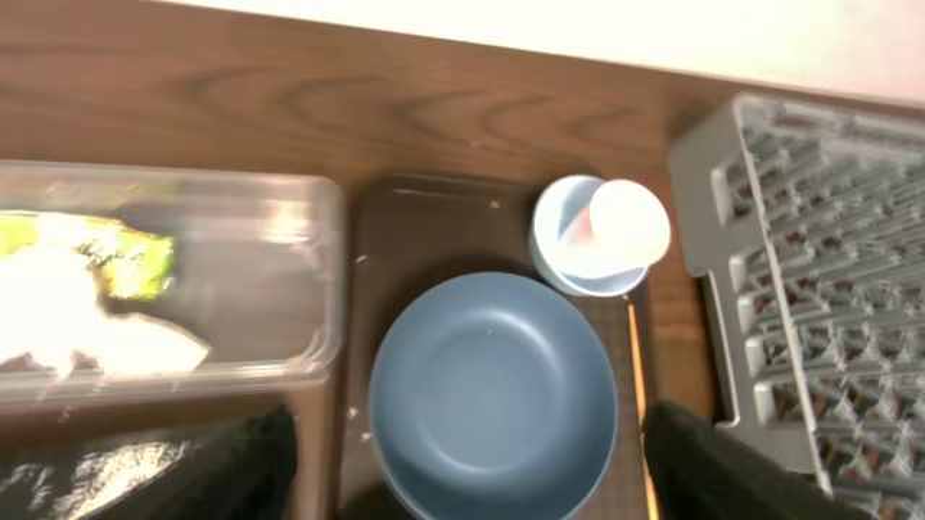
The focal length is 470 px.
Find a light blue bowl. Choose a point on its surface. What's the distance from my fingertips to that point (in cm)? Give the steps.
Where the fingertips would meet: pixel (461, 427), depth ≈ 9.5 cm
Light blue bowl: pixel (493, 387), depth ≈ 41.6 cm
Forward = object depth - fingertip depth = 41.6 - 9.5 = 32.1 cm
Right of the fingertips ≈ 2.5 cm
Down from the fingertips ≈ 7.8 cm
Distance = √(forward² + right² + down²) = √(32.1² + 2.5² + 7.8²) = 33.1 cm
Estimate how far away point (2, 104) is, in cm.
38.7
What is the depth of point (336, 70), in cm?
48.1
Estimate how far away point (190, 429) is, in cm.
34.8
